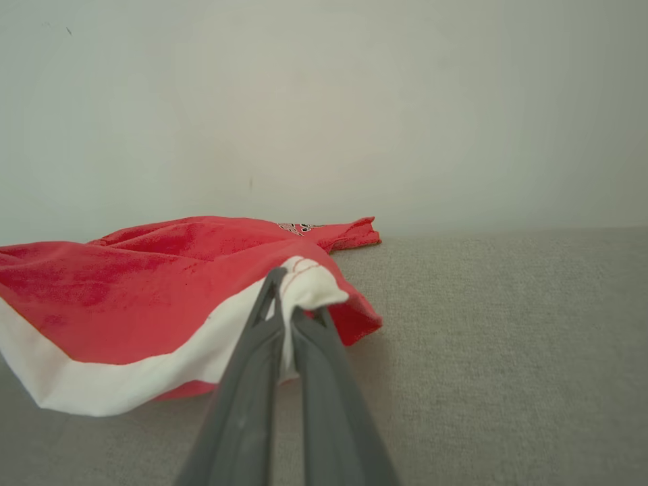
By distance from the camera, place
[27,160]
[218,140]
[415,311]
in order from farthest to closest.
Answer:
[27,160] > [218,140] > [415,311]

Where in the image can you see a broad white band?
(91, 389)

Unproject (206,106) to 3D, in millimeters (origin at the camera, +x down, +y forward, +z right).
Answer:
(-181, 442, -156)

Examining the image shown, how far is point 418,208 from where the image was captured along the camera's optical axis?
17.96 inches

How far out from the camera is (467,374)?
0.179 meters

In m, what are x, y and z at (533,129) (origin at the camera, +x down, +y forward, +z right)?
(-0.123, 0.383, 0.229)

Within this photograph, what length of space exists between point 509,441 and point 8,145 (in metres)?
0.806

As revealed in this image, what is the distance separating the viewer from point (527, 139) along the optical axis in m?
0.389

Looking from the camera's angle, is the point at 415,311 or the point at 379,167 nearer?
the point at 415,311

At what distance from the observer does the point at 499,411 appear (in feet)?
0.523

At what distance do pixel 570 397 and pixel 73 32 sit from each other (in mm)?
633

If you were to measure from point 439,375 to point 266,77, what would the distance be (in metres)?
0.380

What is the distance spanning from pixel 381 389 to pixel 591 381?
0.344 feet

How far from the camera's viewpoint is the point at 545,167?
39.9 cm

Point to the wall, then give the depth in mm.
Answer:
[301,102], 416 mm

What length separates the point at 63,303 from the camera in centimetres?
18.5

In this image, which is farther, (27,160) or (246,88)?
(27,160)

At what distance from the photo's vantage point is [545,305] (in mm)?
216

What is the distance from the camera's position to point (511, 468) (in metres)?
0.138
